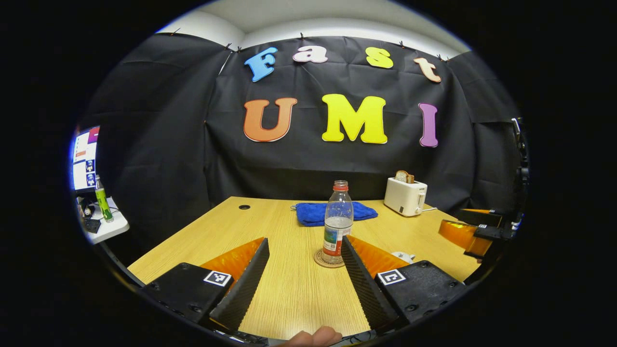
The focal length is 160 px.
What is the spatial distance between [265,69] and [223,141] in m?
0.58

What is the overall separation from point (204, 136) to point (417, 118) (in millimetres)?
1198

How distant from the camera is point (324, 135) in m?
0.73

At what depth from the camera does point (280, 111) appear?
28.55 inches

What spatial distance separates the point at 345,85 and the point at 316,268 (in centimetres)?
90.9

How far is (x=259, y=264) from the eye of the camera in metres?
0.11

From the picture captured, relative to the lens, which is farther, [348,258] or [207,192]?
[207,192]

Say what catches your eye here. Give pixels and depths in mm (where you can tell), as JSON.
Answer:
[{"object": "coaster", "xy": [327, 260], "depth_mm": 298}, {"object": "desk", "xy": [289, 294]}]

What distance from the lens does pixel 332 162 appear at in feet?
2.43

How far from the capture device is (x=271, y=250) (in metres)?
0.34

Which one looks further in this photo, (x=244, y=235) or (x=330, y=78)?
(x=330, y=78)

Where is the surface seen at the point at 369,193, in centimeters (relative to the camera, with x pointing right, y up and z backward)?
(33.5, -11.2, -77.3)

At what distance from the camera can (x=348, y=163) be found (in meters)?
0.73

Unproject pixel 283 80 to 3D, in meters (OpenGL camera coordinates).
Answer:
(-0.142, 0.620, -0.712)

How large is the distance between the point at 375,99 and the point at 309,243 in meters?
0.82

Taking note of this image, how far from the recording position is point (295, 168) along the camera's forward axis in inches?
29.36

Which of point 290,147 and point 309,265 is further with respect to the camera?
point 290,147

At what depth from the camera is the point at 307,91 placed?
2.347ft
